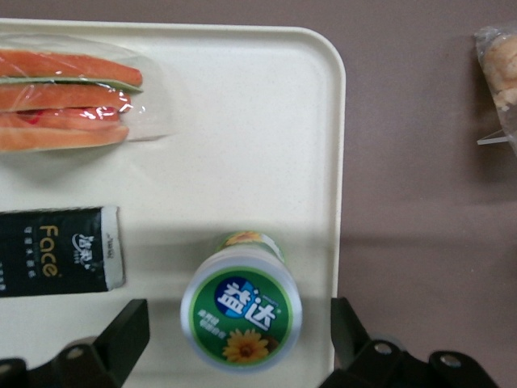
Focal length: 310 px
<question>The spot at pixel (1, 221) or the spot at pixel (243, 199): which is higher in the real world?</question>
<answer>spot at pixel (1, 221)</answer>
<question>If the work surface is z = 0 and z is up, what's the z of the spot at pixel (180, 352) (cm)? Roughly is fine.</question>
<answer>0</answer>
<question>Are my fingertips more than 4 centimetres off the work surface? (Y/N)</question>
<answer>Y</answer>
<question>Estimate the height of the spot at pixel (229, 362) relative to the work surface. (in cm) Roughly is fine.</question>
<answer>9</answer>
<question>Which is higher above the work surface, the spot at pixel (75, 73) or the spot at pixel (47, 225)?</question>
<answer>spot at pixel (75, 73)</answer>
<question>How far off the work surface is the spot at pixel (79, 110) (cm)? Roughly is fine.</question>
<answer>4</answer>
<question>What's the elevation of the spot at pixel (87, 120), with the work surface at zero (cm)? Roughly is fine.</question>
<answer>4</answer>
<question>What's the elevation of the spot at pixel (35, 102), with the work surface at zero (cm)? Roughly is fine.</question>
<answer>7</answer>
